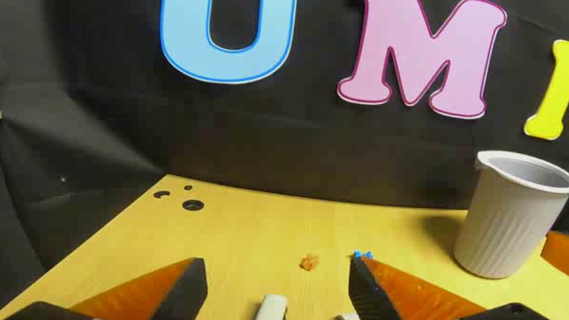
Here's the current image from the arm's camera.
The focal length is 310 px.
Operator: How far into the scene is the wooden desktop near (x=256, y=234), counting from the camera? Use inches. Round it.
Robot: 24 inches
Operator: Report the point-to-point distance between the spot at pixel (x=327, y=217) and the wooden desktop near (x=256, y=234). Use inches. Round it.
Robot: 7 inches
Operator: How far into the scene is the small orange scrap near (x=311, y=261), counting from the camera? Use inches. Round it.
Robot: 21 inches
